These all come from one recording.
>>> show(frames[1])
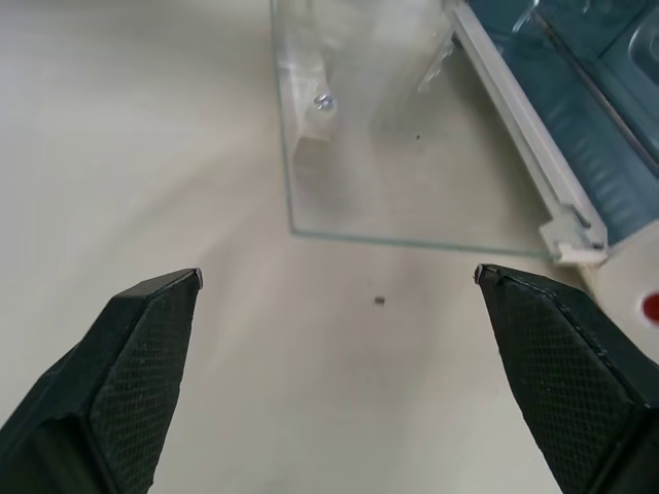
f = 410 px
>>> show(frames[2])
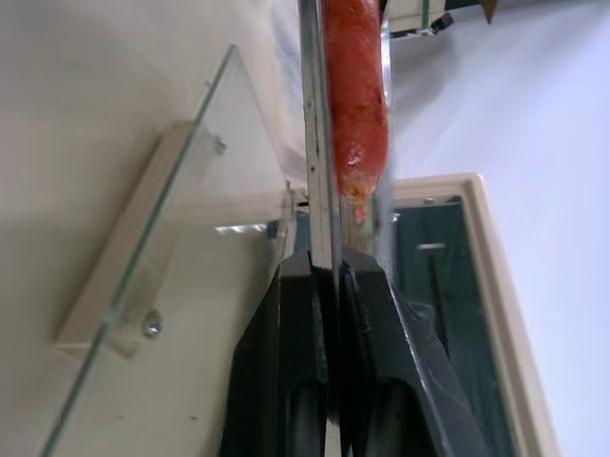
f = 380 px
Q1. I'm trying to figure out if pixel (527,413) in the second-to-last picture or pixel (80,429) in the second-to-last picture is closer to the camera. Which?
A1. Pixel (80,429) in the second-to-last picture, by the look of it.

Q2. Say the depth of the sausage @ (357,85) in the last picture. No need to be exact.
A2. That's 4 inches.

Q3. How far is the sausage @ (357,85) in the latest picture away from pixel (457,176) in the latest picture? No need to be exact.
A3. Just about 9 inches.

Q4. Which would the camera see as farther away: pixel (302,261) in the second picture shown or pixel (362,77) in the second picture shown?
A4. pixel (362,77) in the second picture shown

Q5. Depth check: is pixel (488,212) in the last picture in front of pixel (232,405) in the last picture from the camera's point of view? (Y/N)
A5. N

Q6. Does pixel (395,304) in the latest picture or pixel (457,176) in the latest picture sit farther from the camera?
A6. Pixel (457,176) in the latest picture sits farther back.

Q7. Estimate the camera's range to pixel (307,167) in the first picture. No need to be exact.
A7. I'd say 9 inches.

